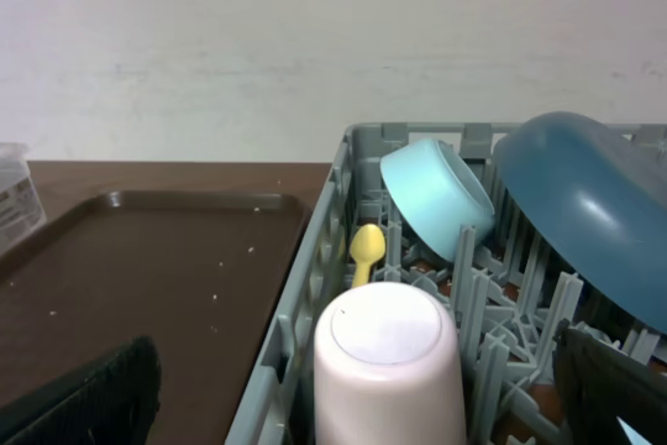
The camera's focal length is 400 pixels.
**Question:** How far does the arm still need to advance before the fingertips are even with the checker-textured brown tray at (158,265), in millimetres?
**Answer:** 280 millimetres.

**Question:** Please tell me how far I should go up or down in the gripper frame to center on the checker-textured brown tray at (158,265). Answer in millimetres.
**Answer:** Down by 140 millimetres.

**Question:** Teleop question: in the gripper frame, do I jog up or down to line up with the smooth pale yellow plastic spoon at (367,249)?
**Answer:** Down.

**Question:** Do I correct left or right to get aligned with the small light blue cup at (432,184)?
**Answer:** Right.

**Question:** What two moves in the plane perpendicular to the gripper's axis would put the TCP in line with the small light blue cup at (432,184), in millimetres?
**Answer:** Right by 65 millimetres; down by 35 millimetres.

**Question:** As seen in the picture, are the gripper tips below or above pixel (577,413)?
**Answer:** Above.

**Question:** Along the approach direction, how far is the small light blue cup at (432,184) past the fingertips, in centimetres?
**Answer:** 22.8 centimetres.

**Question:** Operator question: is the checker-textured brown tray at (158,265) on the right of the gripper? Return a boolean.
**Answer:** False

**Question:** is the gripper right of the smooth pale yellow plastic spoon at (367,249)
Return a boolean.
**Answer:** False

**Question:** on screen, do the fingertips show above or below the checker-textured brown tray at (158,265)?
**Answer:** Below.

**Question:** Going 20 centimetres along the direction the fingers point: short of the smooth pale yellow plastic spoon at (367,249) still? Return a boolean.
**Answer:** True

